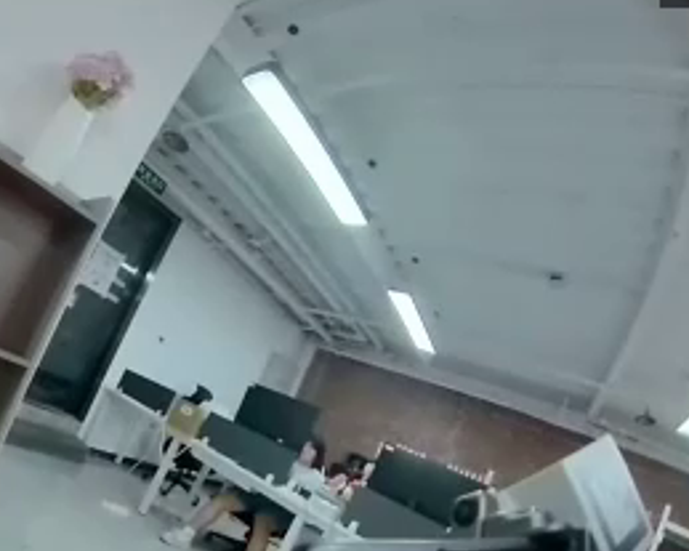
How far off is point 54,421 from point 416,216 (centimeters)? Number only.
293.1

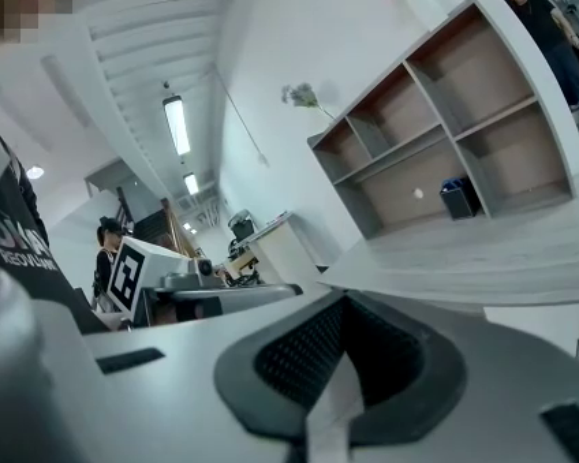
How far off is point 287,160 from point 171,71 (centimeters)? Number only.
134.6

